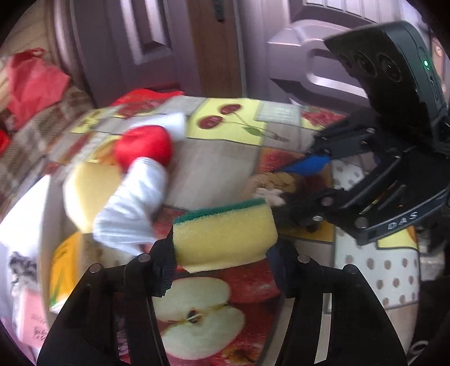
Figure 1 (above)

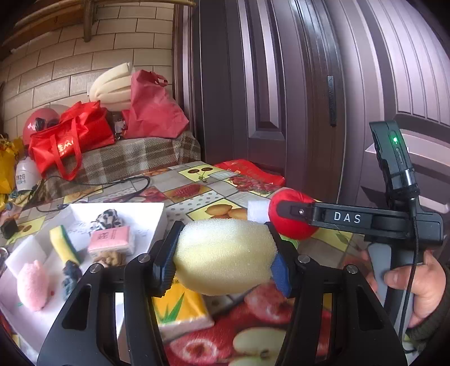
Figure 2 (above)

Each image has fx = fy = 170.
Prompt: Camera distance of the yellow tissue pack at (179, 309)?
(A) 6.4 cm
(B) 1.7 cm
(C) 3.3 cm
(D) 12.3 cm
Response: D

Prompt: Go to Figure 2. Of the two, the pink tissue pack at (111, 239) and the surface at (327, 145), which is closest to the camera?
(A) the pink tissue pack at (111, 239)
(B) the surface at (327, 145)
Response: A

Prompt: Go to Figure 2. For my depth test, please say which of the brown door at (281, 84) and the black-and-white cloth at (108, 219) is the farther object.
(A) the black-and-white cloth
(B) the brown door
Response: B

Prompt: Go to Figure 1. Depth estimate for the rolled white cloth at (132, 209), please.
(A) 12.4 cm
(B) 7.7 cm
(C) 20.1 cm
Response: A

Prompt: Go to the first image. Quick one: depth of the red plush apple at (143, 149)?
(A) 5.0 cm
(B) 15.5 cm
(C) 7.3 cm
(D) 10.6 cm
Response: B

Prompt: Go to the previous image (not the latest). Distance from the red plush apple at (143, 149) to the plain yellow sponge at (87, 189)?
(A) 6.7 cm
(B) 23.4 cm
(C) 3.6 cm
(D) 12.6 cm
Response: A

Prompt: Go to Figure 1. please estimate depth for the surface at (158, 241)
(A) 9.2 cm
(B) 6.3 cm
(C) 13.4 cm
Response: A

